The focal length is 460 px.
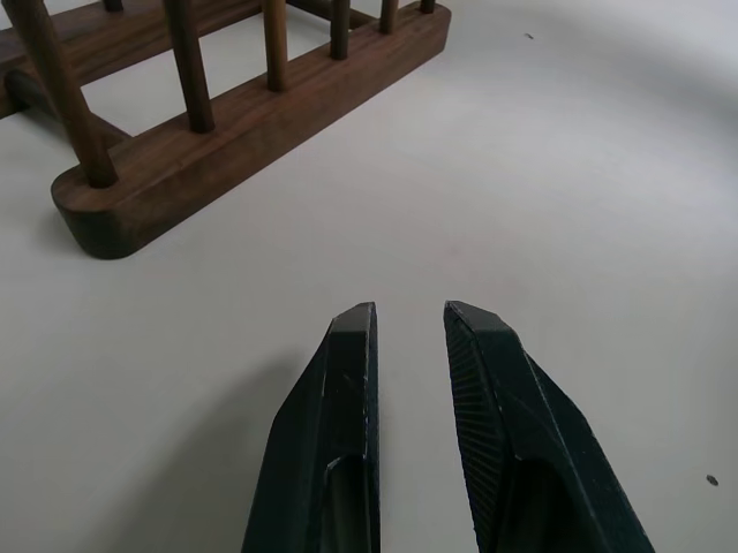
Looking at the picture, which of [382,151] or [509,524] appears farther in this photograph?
[382,151]

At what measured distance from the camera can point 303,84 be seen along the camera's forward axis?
0.578 feet

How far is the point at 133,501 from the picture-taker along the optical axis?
9.7 centimetres

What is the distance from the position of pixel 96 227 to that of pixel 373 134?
0.117 meters

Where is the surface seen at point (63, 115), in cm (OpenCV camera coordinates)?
(-7.7, -4.1, 11.3)

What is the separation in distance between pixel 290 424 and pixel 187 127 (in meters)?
0.119

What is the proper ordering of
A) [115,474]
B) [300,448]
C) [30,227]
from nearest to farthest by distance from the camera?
[300,448] < [115,474] < [30,227]

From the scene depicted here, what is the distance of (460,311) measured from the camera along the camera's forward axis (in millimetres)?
90

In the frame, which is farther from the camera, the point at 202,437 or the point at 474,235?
the point at 474,235

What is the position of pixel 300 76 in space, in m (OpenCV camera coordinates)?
(-0.027, -0.080, 0.179)

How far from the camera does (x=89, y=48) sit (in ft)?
0.620

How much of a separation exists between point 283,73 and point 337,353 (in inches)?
5.03

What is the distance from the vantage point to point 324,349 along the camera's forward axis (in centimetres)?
7.8

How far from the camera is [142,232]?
0.137 m

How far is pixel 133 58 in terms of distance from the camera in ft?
0.673

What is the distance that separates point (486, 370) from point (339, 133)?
0.492ft

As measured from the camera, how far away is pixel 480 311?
0.089 metres

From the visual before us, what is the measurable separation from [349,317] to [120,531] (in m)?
0.066

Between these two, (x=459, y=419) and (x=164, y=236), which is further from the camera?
(x=164, y=236)

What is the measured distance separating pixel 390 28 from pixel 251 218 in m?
0.121

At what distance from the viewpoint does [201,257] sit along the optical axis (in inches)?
5.66

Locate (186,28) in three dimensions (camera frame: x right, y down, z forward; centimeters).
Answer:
(-5.1, -7.0, 12.6)

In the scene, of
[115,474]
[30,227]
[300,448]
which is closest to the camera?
[300,448]
